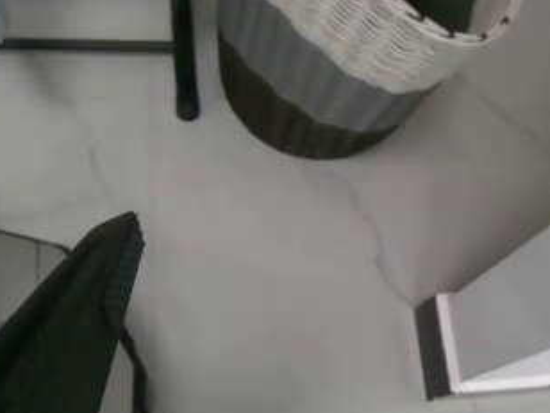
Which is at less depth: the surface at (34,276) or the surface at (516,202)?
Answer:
the surface at (34,276)
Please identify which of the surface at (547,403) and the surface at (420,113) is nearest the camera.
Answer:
the surface at (547,403)
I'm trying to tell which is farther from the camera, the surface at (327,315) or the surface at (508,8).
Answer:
the surface at (327,315)
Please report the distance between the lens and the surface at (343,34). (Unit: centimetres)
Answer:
69.1 centimetres
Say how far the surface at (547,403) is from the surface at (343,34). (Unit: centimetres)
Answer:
69.3 centimetres
